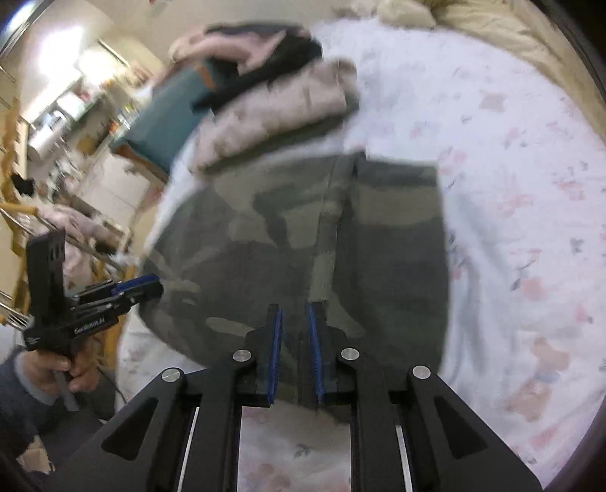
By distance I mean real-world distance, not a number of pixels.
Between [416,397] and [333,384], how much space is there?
0.029 metres

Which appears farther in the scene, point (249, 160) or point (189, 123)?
point (189, 123)

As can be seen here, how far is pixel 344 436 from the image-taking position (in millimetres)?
144

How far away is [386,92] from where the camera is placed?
301 mm

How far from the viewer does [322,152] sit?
1.067 ft

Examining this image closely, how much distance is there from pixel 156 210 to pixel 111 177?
706 millimetres

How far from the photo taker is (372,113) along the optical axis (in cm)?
30.2

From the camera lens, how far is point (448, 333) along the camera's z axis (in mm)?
150

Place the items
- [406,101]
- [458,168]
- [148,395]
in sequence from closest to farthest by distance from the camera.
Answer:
[148,395] → [458,168] → [406,101]

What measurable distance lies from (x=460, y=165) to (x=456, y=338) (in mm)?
185

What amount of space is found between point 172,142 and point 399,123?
0.535 m

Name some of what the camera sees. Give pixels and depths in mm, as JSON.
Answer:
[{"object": "teal cushion", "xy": [171, 117], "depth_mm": 495}]

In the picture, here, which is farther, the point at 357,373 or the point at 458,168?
the point at 458,168

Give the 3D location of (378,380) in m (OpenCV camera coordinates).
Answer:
(0.028, 0.042, 0.065)

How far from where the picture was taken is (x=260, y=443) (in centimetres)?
17.3

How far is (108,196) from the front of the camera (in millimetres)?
1743

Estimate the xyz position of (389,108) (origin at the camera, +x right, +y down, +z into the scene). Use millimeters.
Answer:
(147, -223, 287)

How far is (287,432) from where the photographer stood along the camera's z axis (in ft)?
0.551
